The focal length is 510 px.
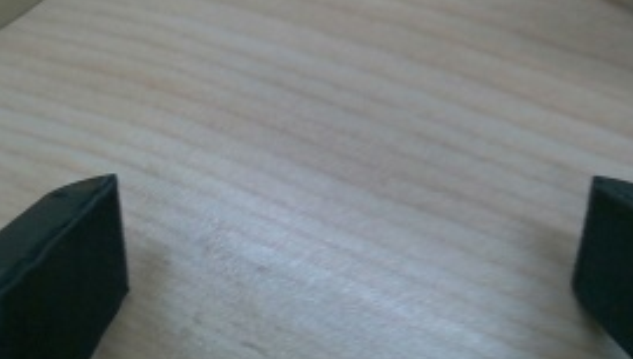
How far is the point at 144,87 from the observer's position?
12.2cm

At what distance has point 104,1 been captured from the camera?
0.134 metres

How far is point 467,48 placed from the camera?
12.7 centimetres

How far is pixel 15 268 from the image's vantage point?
6.0 centimetres

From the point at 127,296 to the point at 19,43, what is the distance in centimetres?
7.5

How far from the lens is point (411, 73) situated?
0.124 metres

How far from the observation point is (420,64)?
0.410 feet

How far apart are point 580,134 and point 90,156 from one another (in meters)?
0.112

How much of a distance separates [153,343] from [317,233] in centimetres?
3.9

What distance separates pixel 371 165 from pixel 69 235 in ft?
0.213

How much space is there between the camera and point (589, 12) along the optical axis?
0.431 ft

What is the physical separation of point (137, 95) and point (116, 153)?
1.6cm

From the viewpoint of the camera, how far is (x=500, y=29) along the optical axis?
0.129 meters

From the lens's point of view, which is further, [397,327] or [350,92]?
[350,92]

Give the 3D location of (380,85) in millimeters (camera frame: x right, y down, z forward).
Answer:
(15, -23, 122)

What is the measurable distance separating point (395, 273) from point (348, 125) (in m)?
0.035

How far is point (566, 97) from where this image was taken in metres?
0.121

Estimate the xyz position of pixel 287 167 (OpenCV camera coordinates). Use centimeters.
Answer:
(-0.7, -0.3, 11.4)

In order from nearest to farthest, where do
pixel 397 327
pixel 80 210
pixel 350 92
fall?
pixel 80 210 → pixel 397 327 → pixel 350 92

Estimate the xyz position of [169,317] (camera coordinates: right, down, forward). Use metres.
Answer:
(-0.029, 0.027, 0.101)

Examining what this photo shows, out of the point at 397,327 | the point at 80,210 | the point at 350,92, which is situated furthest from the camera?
the point at 350,92

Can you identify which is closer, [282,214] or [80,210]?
[80,210]

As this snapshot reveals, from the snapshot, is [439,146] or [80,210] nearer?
[80,210]
